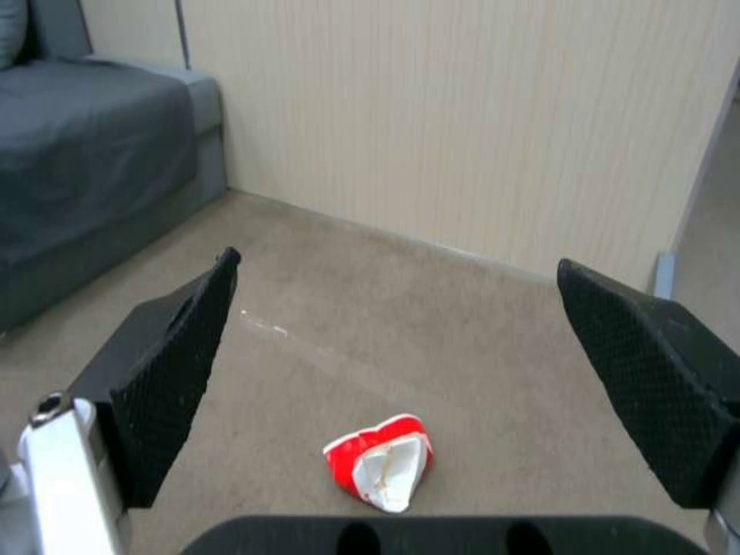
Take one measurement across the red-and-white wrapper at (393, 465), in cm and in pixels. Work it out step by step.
Actual size ~ 14.1 cm
Endpoints: (340, 486), (432, 450)
Size in the image = sqrt((432 - 340)**2 + (486 - 450)**2) = 99 px
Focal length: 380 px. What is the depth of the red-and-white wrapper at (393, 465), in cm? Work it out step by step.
Depth = focal length * actual size / size in the image = 380 * 14.1 / 99 = 54.1 cm
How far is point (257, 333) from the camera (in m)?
0.80
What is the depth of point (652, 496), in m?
0.55
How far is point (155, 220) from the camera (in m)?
1.03
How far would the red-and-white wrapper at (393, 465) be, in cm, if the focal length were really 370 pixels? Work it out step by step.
Depth = focal length * actual size / size in the image = 370 * 14.1 / 99 = 52.7 cm
